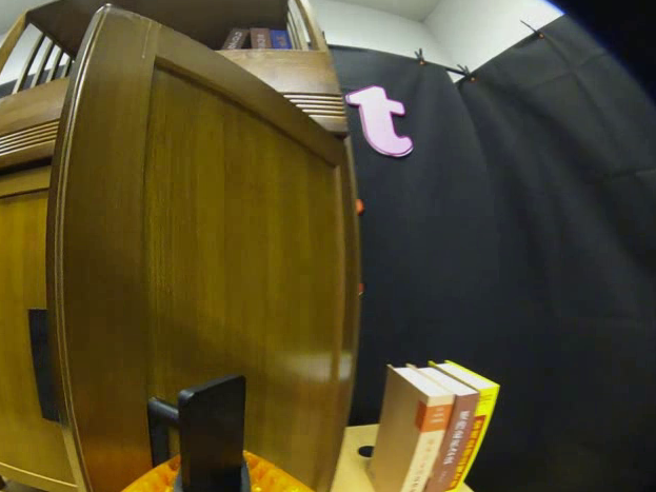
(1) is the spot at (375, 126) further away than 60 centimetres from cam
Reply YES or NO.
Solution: YES
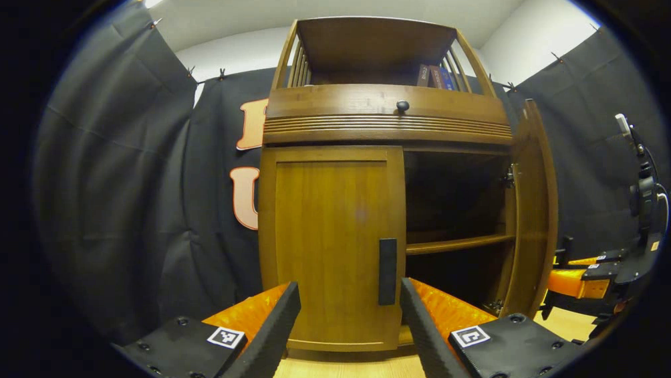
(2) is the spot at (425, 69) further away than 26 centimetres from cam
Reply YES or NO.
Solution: YES
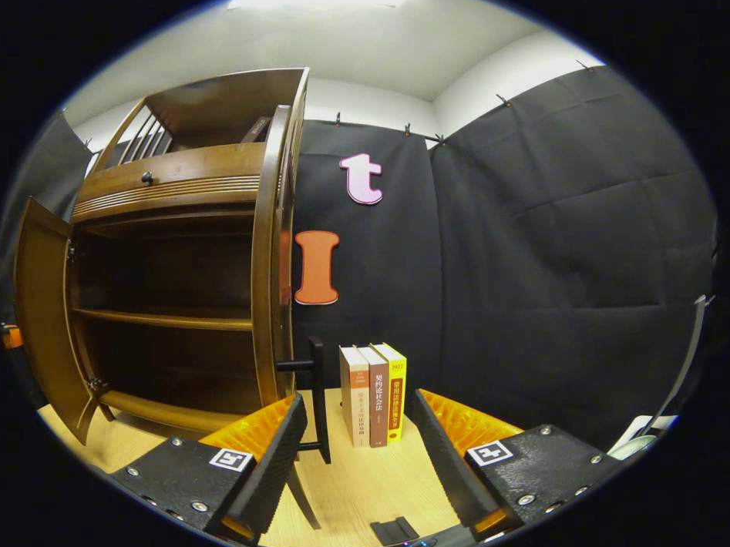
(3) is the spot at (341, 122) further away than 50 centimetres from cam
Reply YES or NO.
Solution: YES
